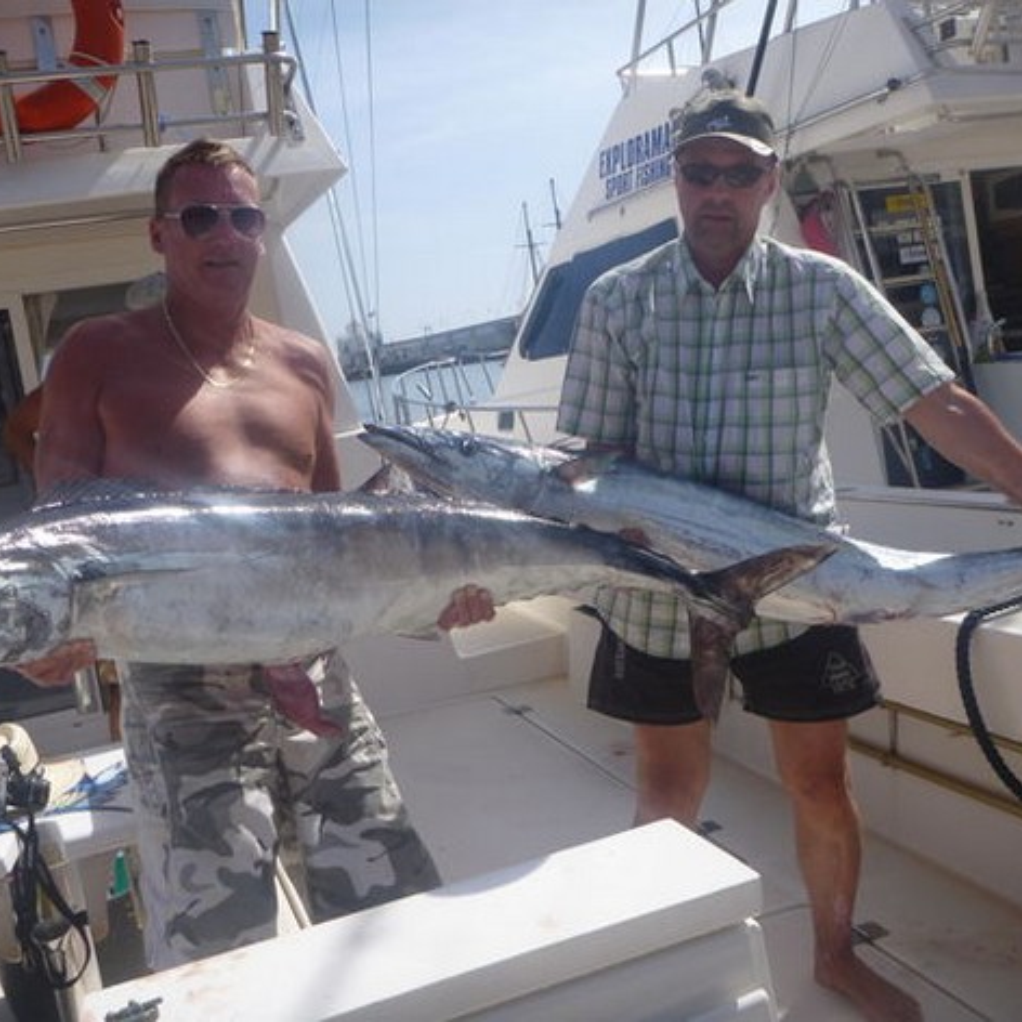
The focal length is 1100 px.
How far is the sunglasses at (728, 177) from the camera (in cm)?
185.0
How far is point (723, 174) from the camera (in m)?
1.827
